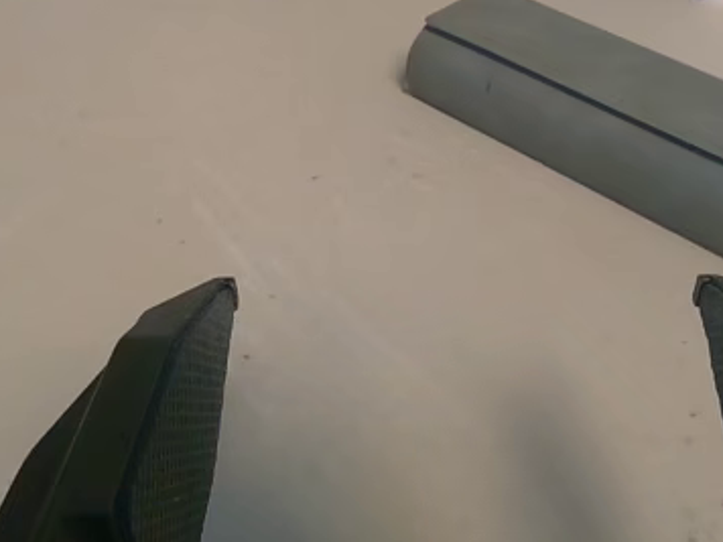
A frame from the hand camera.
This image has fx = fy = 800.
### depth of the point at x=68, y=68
29.4 centimetres

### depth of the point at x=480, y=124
27.4 centimetres

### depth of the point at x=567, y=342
21.3 centimetres

